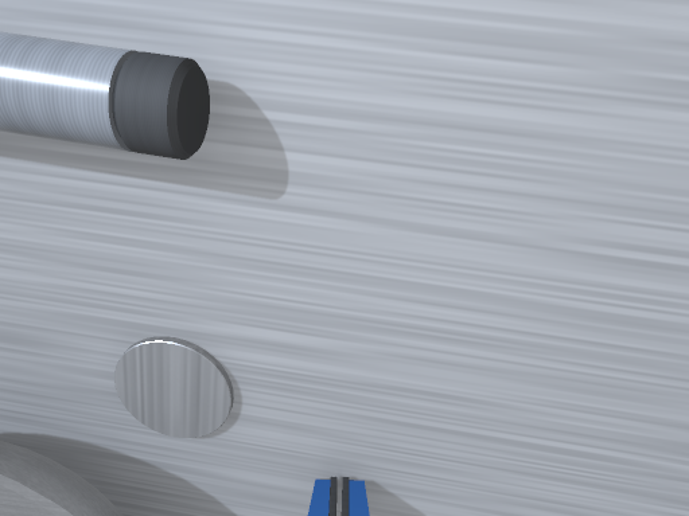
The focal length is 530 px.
| Image-frame vertical shift to point the gripper at the coin | up |
| pixel 11,495 vertical displacement from TCP boresight, wrist camera | 0.9 centimeters down |
| the coin sideways correction | 3.4 centimeters left |
| in-plane offset from the gripper's centerline to pixel 41,436 | 7.0 centimeters left, 0.7 centimeters up |
| left or right from the gripper to pixel 41,354 | left |
| Cam-frame end effector up/down to face pixel 41,354 | up |
